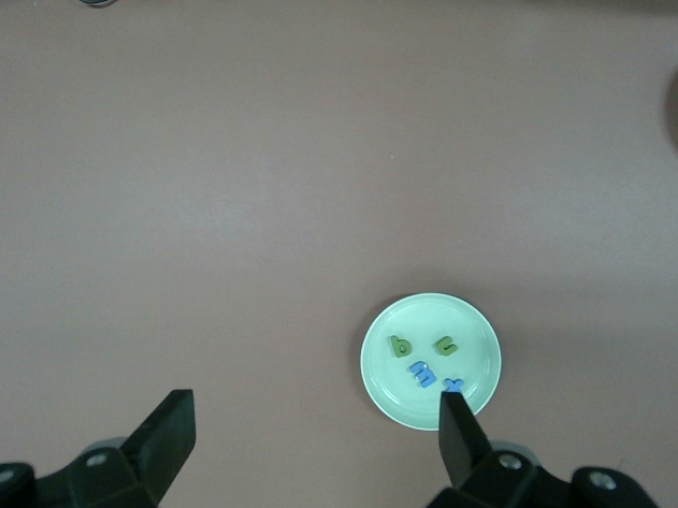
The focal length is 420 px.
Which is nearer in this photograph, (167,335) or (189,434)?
(189,434)

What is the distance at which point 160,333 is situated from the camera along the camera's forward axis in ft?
2.084

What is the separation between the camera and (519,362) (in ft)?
2.013

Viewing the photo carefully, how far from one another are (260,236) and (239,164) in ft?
0.368

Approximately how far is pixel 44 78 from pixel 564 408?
0.929 m

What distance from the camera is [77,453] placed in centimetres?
64.5

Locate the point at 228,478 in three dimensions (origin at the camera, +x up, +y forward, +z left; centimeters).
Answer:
(-34.7, 63.6, 17.1)

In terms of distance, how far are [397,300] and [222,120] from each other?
37.3cm

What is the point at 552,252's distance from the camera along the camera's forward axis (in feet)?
1.996

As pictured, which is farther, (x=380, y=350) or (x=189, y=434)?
(x=380, y=350)

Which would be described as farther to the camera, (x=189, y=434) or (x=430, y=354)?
(x=430, y=354)

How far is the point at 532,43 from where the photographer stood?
60.4 cm

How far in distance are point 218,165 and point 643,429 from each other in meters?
0.745

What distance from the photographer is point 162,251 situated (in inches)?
24.88

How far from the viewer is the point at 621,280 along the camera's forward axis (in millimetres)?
605

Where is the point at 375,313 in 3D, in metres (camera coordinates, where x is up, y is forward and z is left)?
(-0.088, 0.621, -0.054)

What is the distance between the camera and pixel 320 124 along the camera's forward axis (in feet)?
2.028

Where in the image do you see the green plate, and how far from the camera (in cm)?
[426,311], 61.2 cm
